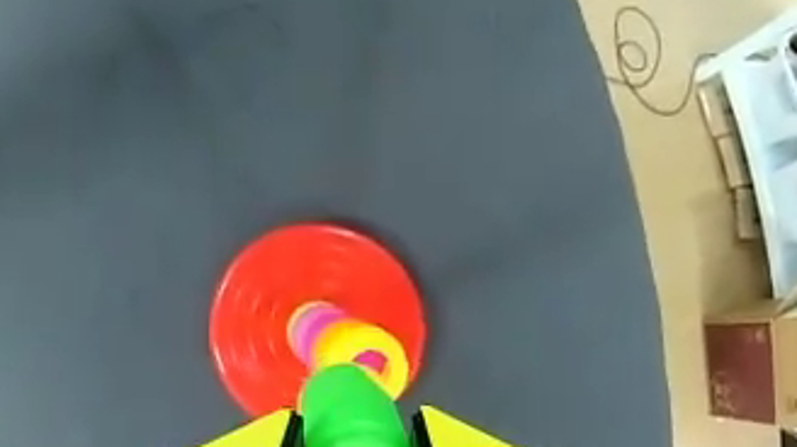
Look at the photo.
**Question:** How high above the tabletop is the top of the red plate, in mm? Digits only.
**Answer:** 22

